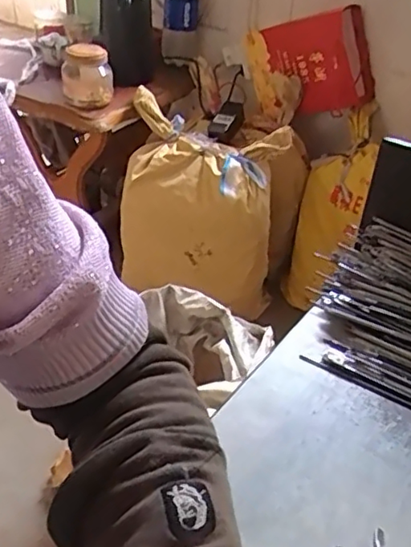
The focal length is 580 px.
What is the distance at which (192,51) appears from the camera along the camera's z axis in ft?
4.985

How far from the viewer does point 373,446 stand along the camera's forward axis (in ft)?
1.168

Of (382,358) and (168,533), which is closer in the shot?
(168,533)

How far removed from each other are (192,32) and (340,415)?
4.438ft

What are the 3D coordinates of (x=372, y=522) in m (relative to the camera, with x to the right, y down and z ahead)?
(0.092, 0.136, 0.315)

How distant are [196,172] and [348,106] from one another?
0.378 m

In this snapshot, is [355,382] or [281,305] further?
[281,305]

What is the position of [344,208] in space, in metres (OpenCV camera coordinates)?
(0.323, -0.150, 1.330)

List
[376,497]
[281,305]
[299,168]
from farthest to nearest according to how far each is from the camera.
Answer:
[281,305], [299,168], [376,497]

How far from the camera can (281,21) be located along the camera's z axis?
4.256 feet

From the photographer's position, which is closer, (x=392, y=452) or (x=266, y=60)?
(x=392, y=452)

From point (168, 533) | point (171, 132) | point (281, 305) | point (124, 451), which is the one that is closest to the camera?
point (168, 533)

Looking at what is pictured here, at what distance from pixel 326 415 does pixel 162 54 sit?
1.333m

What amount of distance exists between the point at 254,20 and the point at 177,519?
1362 millimetres

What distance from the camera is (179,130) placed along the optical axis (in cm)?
130.4

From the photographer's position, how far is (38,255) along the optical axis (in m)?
0.225

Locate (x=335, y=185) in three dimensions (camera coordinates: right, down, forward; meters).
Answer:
(0.301, -0.204, 1.334)

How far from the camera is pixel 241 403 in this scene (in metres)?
0.380

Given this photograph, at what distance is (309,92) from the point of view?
135.3 cm

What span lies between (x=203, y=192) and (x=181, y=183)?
0.059 m

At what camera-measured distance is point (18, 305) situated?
22.3cm

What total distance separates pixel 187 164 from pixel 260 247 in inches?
9.66

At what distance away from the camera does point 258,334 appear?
2.970ft
